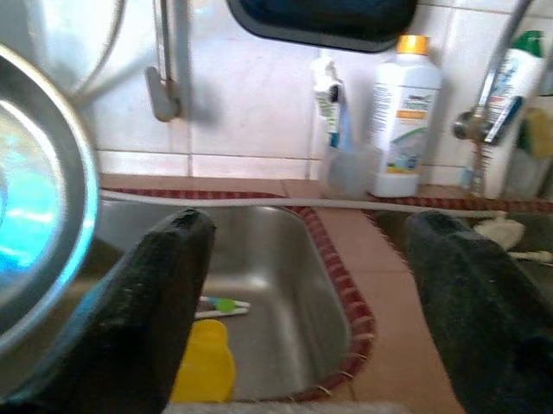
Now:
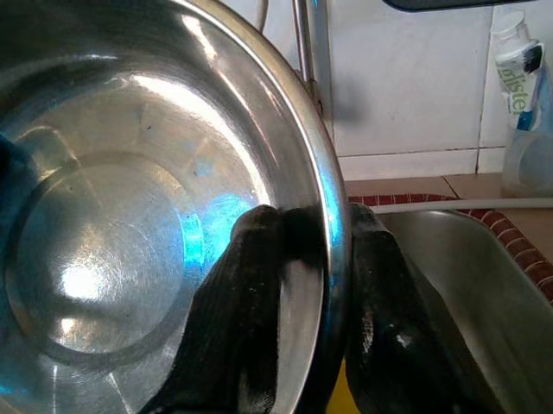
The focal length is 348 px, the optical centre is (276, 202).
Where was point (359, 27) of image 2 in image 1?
[217, 41]
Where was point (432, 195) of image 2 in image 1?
[268, 193]
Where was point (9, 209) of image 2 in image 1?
out of view
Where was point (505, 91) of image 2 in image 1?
[321, 115]
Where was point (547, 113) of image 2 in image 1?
[347, 135]
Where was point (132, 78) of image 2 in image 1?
out of view
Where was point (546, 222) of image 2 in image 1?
[342, 218]
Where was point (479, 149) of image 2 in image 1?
[309, 160]
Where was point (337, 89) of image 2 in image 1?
[195, 92]
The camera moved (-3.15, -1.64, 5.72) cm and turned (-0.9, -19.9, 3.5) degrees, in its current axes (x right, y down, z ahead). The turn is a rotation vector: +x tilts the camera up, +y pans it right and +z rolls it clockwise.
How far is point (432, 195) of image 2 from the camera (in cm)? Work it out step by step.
Same point in image 1: (268, 193)
Lens distortion: small
Corrected for the turn = (268, 193) rotated by (0.9, 19.9, -3.5) degrees = (392, 184)
Disparity in x = 392 - 432 = -40 px
Pixels from centre = 392 - 276 = 116 px
Depth = (focal length · move right - pixels from centre · move ahead) / disparity = (348 · (-3.15) - 116 · 5.72) / (-40) = (-1096.2 - 663.52) / (-40) = -1759.72 / (-40) = 44.0 cm
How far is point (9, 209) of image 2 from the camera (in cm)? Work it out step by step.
Same point in image 1: out of view, so can't triangulate
Depth by eye ≈ 13.3 cm
